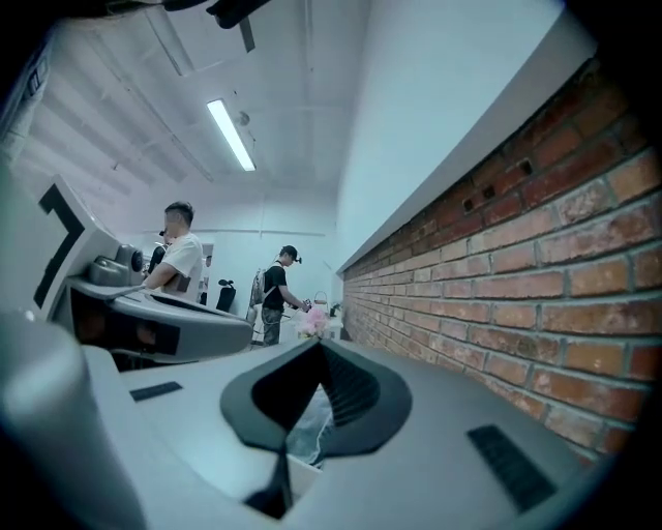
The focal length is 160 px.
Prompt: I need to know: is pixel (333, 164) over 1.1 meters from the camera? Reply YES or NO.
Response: YES.

